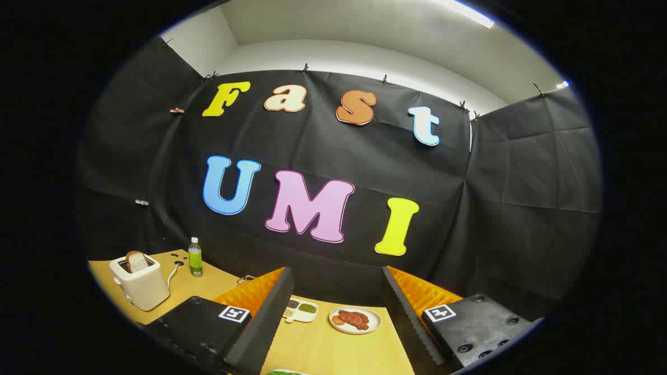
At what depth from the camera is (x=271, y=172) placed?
77.6 cm

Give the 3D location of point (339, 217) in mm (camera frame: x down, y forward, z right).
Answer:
(140, 742, 26)

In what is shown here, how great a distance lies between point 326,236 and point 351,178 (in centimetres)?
29.5

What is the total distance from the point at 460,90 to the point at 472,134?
448 mm

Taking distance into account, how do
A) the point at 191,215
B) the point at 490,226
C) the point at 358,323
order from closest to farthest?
the point at 358,323, the point at 490,226, the point at 191,215

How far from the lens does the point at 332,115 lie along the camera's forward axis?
81.1 centimetres

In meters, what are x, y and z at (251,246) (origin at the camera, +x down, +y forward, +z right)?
(0.303, 0.730, -0.376)

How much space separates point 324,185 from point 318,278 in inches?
18.32

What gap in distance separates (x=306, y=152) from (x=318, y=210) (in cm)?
29.4

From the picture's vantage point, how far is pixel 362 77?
0.849 m

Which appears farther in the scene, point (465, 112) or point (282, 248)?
point (465, 112)

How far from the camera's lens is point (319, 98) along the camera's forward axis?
824 mm

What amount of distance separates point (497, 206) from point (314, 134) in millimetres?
923

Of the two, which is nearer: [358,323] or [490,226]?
[358,323]

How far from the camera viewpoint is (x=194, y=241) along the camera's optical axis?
562 millimetres

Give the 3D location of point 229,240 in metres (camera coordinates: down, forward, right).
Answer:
(0.280, 0.737, -0.499)

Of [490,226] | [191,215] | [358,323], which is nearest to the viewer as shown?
[358,323]

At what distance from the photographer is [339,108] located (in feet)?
2.697

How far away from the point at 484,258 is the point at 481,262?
0.087 feet

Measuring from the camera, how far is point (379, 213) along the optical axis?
75.0 cm

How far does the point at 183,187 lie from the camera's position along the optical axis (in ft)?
2.560

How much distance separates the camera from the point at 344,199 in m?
0.752
